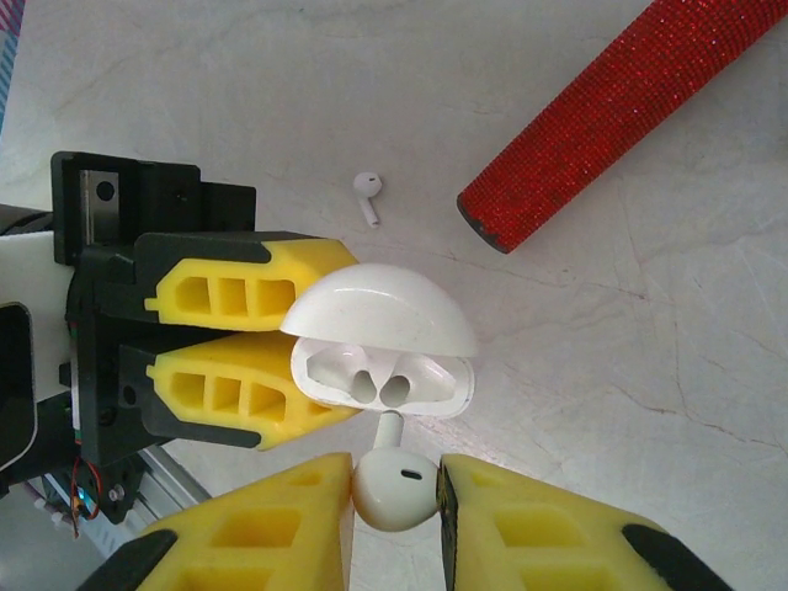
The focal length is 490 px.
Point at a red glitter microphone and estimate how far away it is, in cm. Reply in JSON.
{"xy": [622, 117], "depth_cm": 19.8}
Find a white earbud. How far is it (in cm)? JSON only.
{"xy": [397, 489], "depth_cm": 8.9}
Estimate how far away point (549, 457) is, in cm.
25.1
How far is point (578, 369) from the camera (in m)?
0.24
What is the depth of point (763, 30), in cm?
18.5
